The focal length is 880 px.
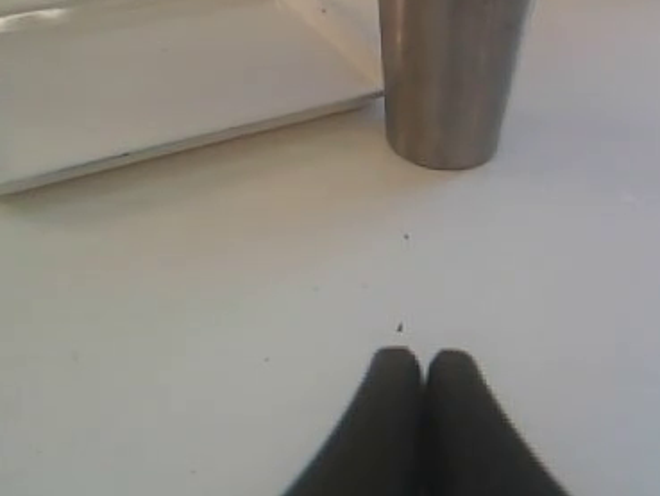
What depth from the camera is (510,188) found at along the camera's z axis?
0.439 m

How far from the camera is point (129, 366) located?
1.151ft

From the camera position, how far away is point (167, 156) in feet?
1.523

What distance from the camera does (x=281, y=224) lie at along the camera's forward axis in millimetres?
419

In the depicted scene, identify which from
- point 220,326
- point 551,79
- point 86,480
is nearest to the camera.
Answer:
point 86,480

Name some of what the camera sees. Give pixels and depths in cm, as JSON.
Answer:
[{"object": "tray", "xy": [113, 72], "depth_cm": 53.1}]

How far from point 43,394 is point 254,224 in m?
0.123

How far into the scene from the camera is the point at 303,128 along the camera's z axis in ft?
1.592

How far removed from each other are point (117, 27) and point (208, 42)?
0.062 metres

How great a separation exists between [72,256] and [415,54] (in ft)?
0.584

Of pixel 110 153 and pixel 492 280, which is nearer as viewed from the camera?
pixel 492 280

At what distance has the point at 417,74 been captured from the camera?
41.1cm

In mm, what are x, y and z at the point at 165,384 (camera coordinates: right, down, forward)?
(-61, 51, 344)

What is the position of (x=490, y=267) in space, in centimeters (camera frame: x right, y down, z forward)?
(7.2, 0.9, 39.2)

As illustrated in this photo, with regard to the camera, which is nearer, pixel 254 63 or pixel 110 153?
pixel 110 153

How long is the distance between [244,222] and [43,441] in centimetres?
13.7

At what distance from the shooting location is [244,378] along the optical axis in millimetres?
344

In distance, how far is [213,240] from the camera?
41.0cm
